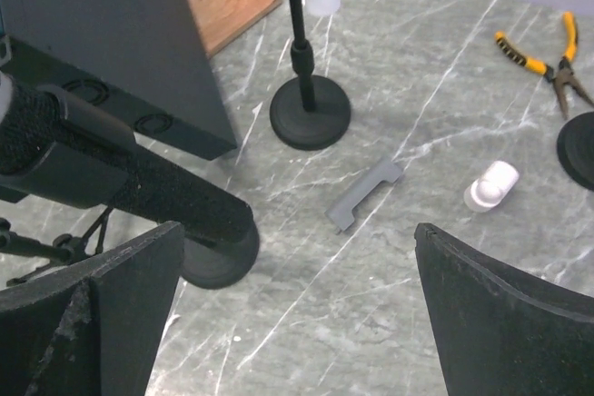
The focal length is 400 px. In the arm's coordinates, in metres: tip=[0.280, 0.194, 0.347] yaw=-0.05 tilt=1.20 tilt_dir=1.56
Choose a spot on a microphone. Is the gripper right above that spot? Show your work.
Microphone: pixel (28, 131)
Spot straight below the gripper: (333, 288)
Error right in the picture ≈ -0.112 m
Error up in the picture ≈ 0.040 m
Picture right, in the arm's axes = (cos(yaw), sin(yaw)) = (cos(-0.05), sin(-0.05)) = (0.999, -0.050)
Picture up, in the arm's axes = (-sin(yaw), cos(yaw)) = (0.050, 0.999)
Move = error right × picture right + error up × picture up = -0.112 × (0.999, -0.050) + 0.040 × (0.050, 0.999) = (-0.110, 0.046) m
New position = tip + move = (0.280, 0.194) + (-0.110, 0.046) = (0.170, 0.240) m
Length of the move = √((-0.110)² + 0.046²) = 0.119 m
Lined up (within 0.02 m)? 0.119 ≥ 0.02, so no
